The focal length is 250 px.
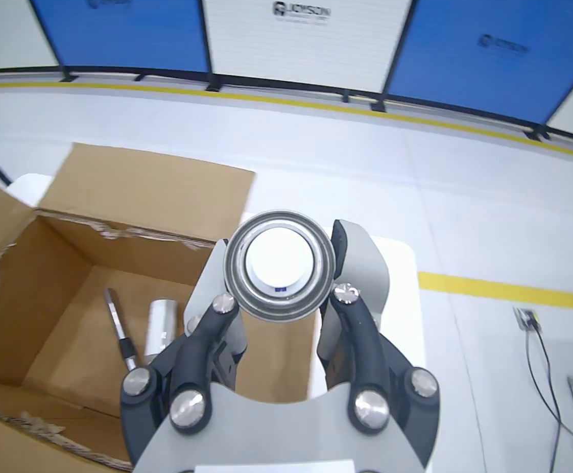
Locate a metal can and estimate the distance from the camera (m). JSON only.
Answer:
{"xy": [281, 267], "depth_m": 0.100}

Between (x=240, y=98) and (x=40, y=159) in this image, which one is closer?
(x=40, y=159)

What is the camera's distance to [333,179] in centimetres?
151.8

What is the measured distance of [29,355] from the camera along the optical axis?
1.203 feet

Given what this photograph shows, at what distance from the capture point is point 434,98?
188.4 cm

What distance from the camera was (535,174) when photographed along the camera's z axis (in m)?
1.62

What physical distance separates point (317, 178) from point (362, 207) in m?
0.33

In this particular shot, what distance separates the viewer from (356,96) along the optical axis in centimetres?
205.2

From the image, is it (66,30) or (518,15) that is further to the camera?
(66,30)

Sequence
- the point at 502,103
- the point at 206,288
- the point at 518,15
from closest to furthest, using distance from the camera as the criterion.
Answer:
the point at 206,288, the point at 518,15, the point at 502,103

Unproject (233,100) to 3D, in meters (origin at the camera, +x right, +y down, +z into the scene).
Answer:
(-0.453, -1.127, 2.027)

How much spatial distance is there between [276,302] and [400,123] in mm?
2224

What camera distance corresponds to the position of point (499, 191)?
1508 millimetres

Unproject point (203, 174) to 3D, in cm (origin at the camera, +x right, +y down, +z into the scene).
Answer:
(-11.8, -8.5, 35.1)

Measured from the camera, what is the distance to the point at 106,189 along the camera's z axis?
13.47 inches

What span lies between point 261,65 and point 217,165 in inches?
84.85

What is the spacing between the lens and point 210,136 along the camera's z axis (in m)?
1.73

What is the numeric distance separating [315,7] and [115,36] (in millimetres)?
1681
